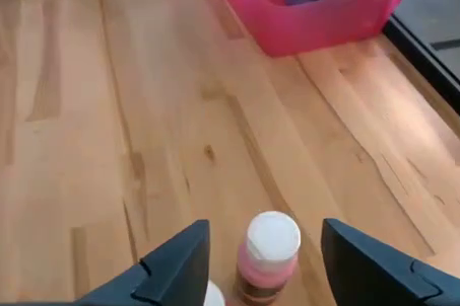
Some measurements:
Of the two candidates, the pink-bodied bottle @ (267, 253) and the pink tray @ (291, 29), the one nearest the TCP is the pink-bodied bottle.
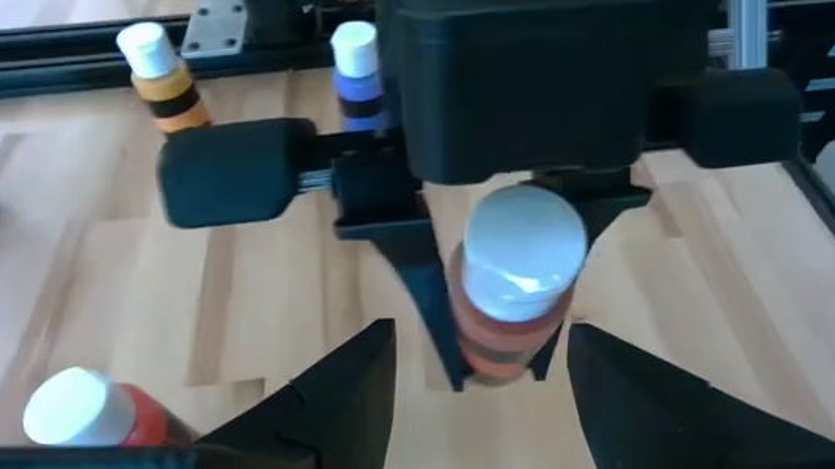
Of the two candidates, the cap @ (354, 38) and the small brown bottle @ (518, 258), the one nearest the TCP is the small brown bottle.
